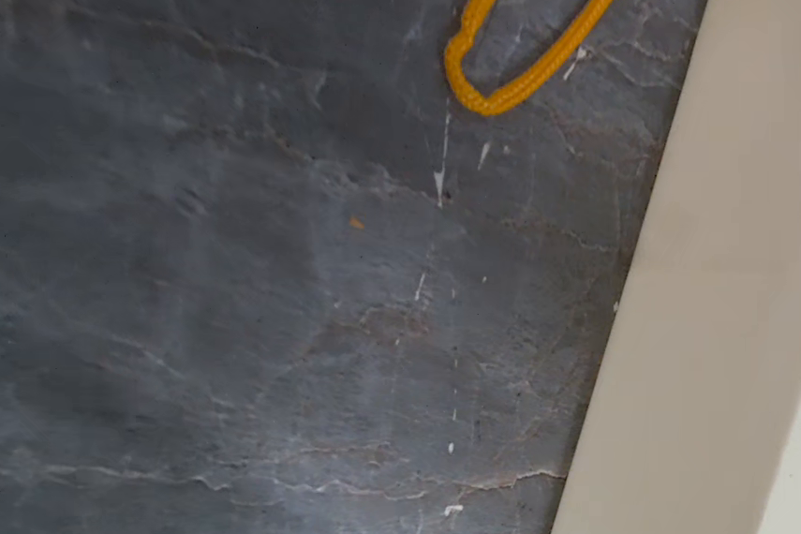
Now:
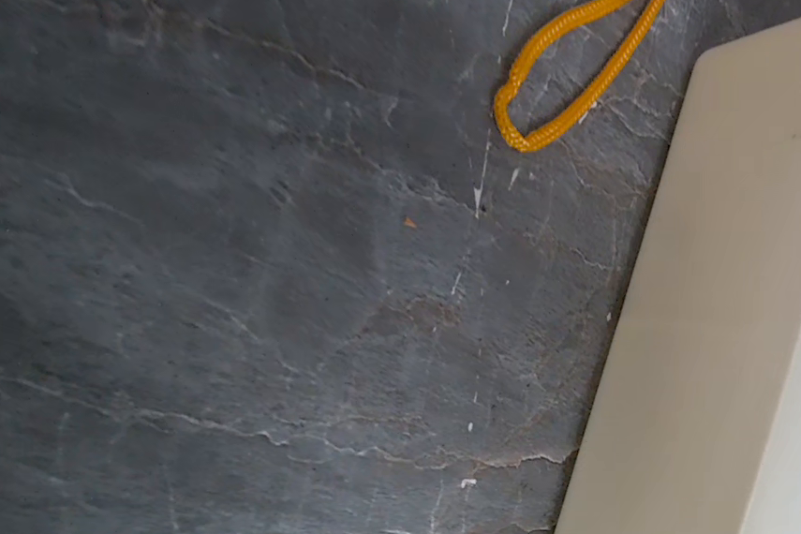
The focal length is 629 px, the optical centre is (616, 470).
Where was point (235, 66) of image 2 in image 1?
[113, 55]
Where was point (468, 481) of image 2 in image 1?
[453, 507]
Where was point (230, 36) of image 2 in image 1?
[103, 18]
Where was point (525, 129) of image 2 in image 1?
[487, 89]
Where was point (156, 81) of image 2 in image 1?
[15, 84]
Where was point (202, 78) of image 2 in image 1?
[73, 74]
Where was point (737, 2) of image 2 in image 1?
out of view
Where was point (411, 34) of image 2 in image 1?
out of view
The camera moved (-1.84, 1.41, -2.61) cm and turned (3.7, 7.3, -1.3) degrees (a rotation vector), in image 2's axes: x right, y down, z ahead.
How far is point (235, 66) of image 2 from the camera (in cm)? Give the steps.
In image 1: (113, 55)
Lens distortion: small, but non-square pixels can throw off triangulation
Depth ≈ 11.8 cm
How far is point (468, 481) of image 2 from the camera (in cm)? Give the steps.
In image 1: (453, 507)
Lens distortion: small
Corrected for the turn = (453, 507) rotated by (-3.7, -7.3, 1.3) degrees = (361, 546)
Shift in x = 361 - 468 = -107 px
Pixels from centre = 361 - 616 = -255 px
Depth = (focal length * move right - pixels from centre * move ahead) / shift = (629 * (-1.84) - (-255) * (-2.61)) / (-107) = (-1157.36 - 665.55) / (-107) = -1822.91 / (-107) = 17.0 cm
